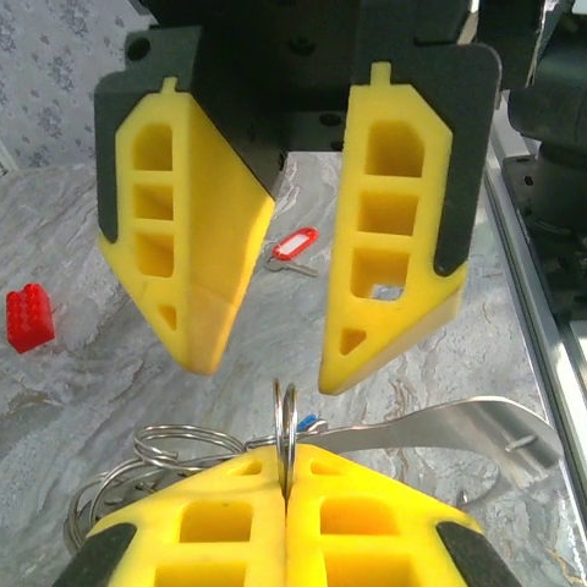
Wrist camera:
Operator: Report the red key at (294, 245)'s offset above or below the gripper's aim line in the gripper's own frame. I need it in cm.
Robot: 7.2cm down
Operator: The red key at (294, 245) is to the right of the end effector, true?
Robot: Yep
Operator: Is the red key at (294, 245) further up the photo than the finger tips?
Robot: Yep
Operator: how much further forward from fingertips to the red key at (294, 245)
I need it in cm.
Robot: 33.3cm
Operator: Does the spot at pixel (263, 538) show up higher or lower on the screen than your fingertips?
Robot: Lower
